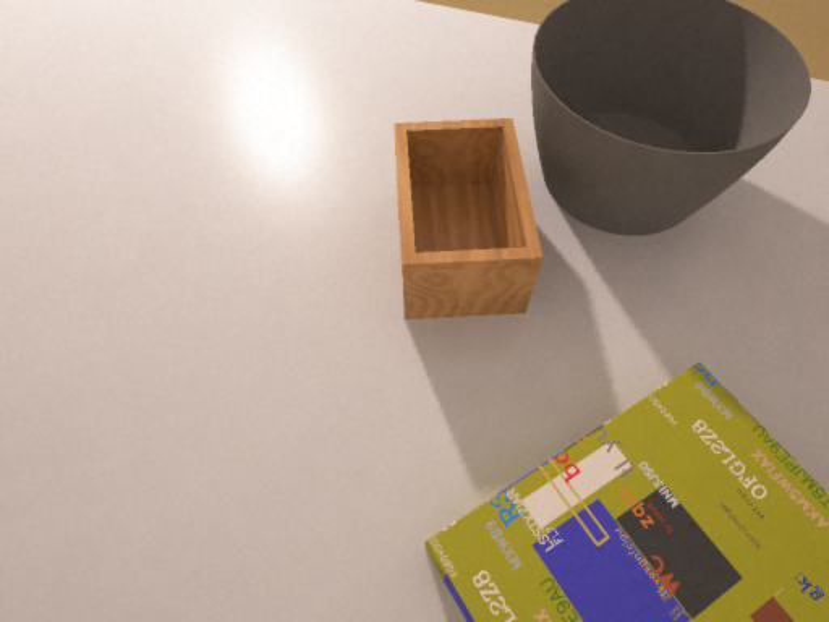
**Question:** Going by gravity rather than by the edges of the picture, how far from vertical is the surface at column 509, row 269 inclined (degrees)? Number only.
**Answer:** 0

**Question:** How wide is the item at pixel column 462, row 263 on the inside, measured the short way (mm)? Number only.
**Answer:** 57

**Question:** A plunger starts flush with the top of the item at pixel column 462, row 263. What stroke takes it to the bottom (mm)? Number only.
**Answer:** 47

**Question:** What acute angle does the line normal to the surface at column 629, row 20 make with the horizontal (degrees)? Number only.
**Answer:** 10

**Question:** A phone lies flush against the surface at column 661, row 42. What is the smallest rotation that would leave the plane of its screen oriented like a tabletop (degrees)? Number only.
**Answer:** 77

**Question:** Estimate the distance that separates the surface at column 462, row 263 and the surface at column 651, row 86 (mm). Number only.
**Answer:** 220

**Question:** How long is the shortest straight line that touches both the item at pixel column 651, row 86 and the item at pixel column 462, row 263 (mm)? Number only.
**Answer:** 13

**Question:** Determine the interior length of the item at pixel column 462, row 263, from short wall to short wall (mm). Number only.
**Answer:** 90

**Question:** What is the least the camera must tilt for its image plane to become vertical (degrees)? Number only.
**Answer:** 58

